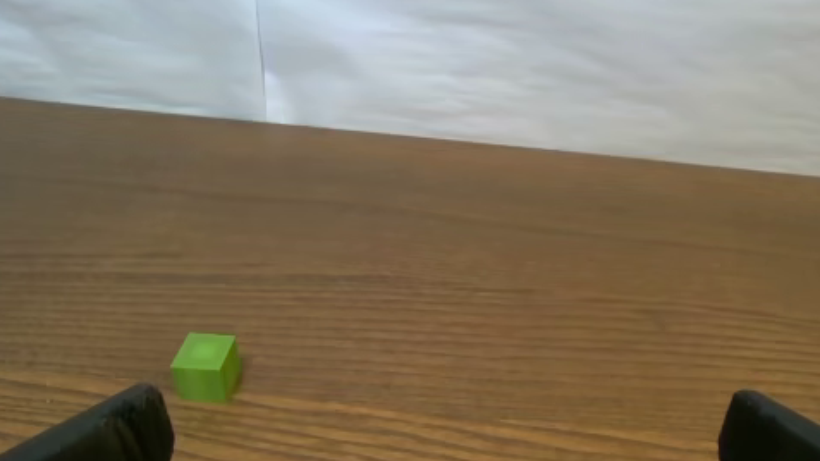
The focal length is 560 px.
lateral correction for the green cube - left: 12.8 cm
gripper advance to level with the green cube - 15.5 cm
